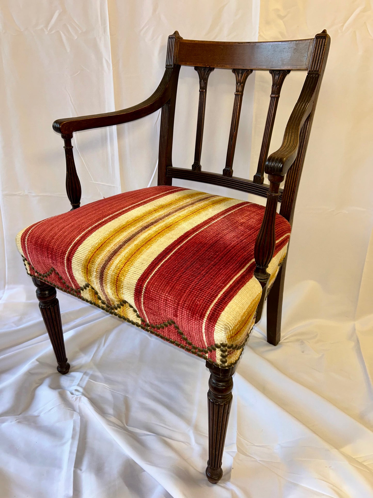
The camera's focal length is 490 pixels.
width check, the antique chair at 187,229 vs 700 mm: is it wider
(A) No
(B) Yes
A
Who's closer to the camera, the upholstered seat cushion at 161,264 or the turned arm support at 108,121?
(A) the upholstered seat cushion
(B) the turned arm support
A
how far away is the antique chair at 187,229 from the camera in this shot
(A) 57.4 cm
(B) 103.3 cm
B
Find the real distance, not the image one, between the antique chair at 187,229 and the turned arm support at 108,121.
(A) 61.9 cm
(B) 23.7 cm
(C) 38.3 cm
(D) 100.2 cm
C
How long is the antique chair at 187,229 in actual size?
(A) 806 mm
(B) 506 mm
A
